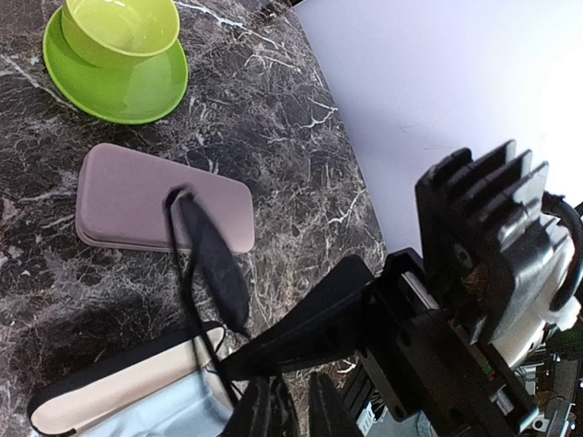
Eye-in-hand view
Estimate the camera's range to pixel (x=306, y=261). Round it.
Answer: About 41 centimeters from the camera.
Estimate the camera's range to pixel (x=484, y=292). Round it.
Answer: About 6 centimeters from the camera.
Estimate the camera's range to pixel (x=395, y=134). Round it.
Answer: About 65 centimeters from the camera.
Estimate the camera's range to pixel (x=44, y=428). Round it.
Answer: About 12 centimeters from the camera.
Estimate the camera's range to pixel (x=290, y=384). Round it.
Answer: About 33 centimeters from the camera.
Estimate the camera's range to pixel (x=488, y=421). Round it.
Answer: About 8 centimeters from the camera.
